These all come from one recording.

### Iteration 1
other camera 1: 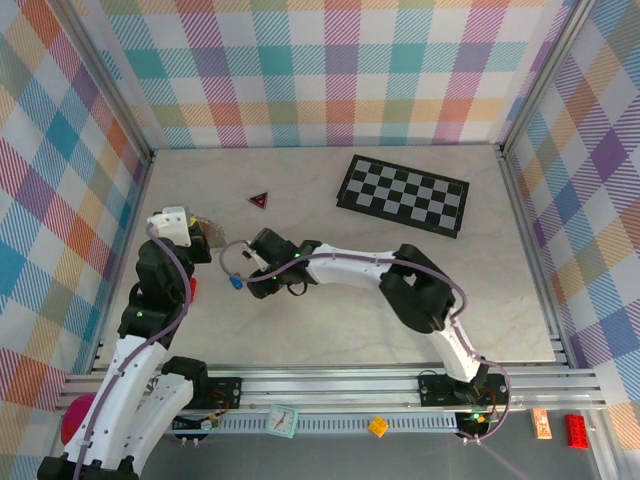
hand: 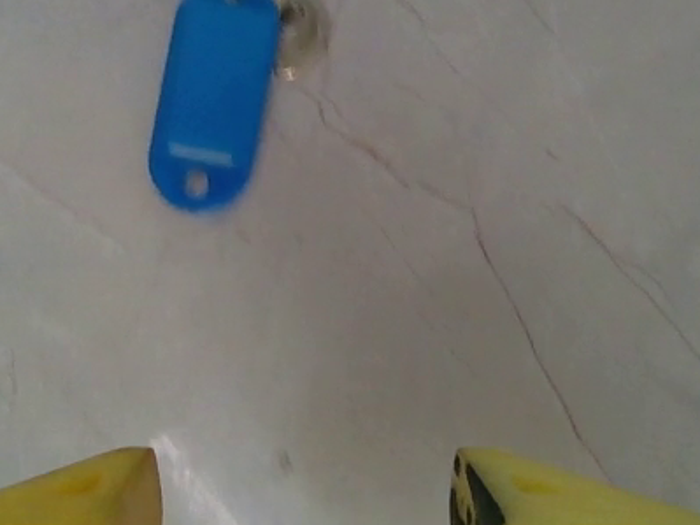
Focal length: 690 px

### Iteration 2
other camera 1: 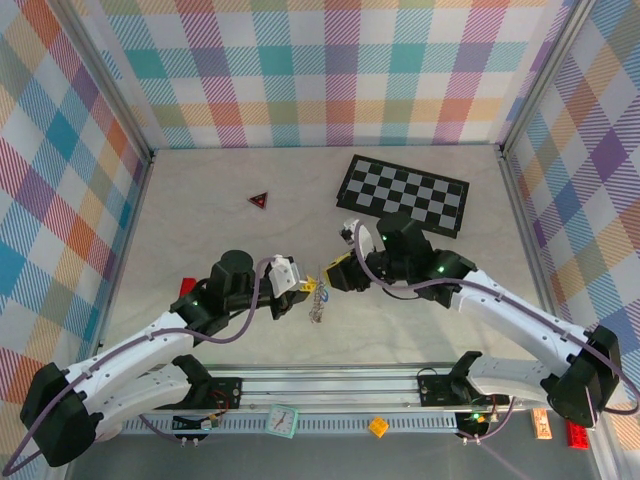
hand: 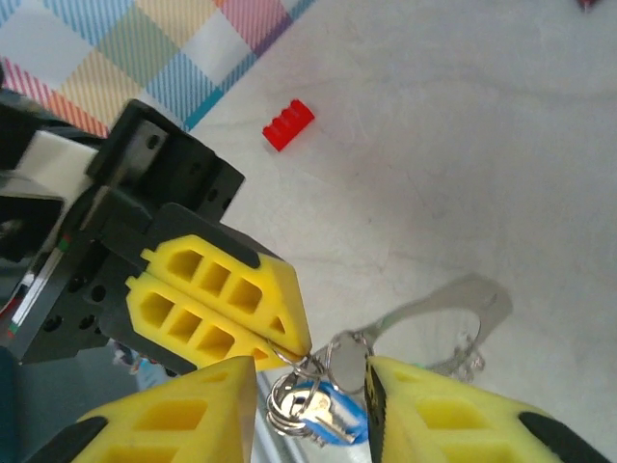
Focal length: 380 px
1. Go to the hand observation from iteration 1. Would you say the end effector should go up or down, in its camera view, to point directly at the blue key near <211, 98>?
up
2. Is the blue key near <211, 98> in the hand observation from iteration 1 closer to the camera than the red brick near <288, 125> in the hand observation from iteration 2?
yes
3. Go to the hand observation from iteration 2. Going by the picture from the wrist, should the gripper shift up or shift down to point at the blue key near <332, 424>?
down
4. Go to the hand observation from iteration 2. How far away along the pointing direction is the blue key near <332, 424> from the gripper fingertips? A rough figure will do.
around 28 millimeters
